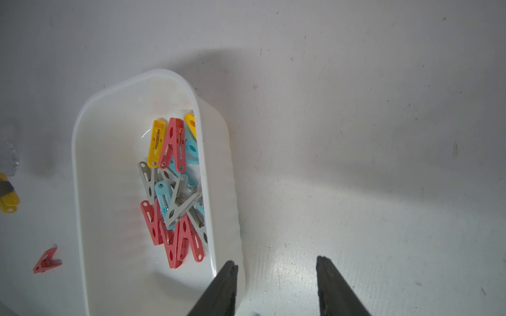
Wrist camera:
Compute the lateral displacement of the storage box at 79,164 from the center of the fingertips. 19.3 cm to the left.
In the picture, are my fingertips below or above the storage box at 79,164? Below.
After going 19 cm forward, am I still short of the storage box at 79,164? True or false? False.
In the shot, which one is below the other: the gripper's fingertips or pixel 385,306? Pixel 385,306.
